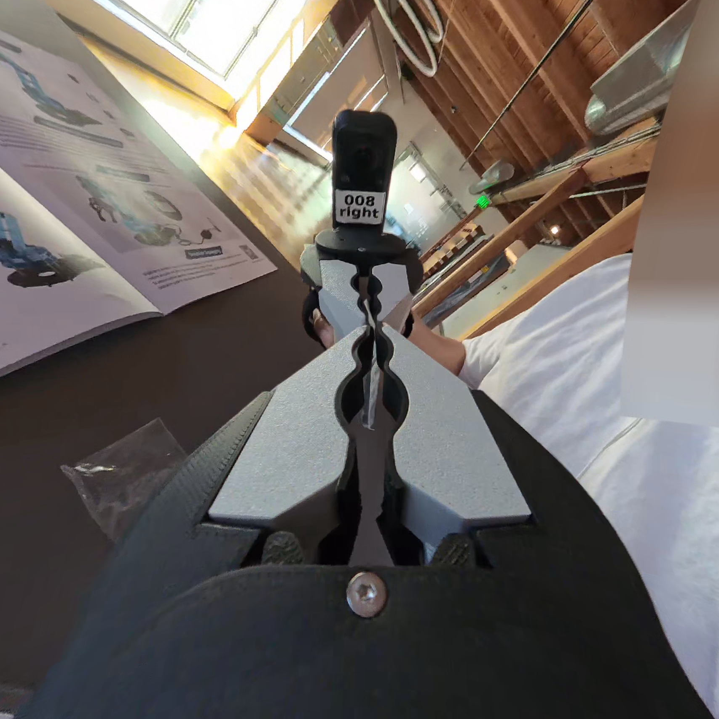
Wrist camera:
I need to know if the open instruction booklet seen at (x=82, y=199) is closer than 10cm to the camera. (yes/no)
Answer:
No
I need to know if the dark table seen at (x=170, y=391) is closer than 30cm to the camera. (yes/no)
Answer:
Yes
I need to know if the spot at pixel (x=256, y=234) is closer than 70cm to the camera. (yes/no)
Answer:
Yes
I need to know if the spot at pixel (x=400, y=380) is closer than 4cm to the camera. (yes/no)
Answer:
No
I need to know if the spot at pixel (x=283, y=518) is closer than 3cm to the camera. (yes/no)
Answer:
No
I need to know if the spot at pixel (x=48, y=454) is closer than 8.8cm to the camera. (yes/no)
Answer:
No
